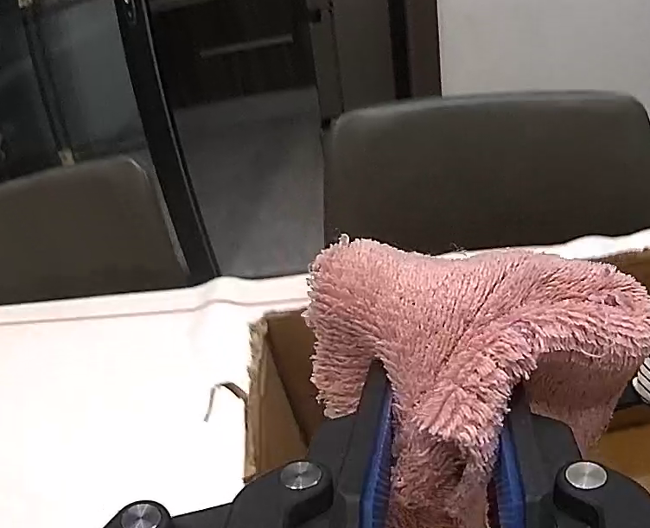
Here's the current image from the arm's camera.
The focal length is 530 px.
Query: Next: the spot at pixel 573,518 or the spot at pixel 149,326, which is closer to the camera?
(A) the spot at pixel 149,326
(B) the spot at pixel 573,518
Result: (B)
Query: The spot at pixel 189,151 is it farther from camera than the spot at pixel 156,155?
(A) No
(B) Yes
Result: (B)
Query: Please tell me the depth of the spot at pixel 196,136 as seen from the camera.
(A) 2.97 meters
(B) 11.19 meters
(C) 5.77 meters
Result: (A)
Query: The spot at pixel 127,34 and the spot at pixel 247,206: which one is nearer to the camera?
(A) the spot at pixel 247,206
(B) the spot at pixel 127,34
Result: (B)
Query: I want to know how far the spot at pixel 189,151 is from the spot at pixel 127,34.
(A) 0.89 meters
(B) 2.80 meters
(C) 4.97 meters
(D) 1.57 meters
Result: (D)
